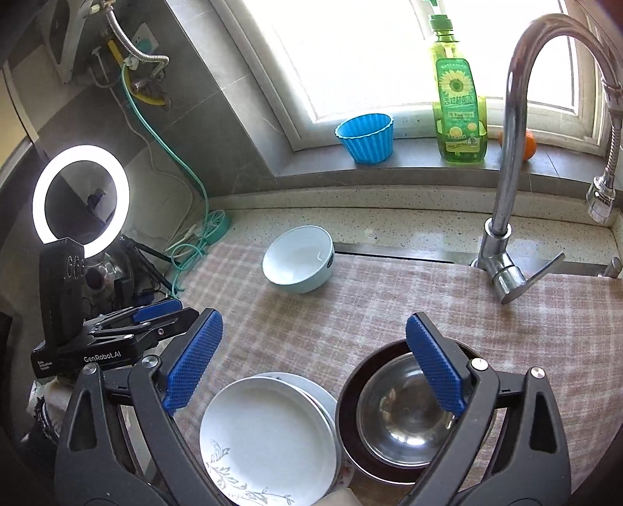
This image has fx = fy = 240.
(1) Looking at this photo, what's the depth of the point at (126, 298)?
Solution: It's about 43.8 centimeters away.
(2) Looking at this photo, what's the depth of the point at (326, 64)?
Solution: It's about 40.2 centimeters away.
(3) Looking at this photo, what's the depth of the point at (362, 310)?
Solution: It's about 31.0 centimeters away.
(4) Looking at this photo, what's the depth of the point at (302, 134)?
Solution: It's about 54.8 centimeters away.
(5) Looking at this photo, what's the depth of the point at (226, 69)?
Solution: It's about 37.4 centimeters away.
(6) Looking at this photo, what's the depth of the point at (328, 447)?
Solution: It's about 17.2 centimeters away.
